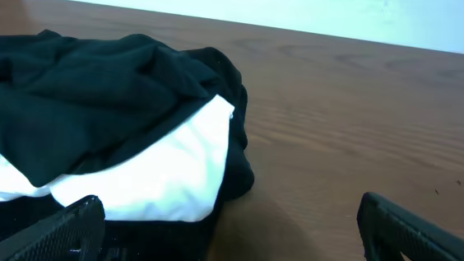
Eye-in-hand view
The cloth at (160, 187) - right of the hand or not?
No

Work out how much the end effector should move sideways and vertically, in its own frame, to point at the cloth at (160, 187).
4.1 centimeters left, 4.6 centimeters down

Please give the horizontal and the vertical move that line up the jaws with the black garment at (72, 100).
8.7 centimeters left, 1.1 centimeters up

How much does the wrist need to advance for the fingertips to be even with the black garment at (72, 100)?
About 6.9 centimeters

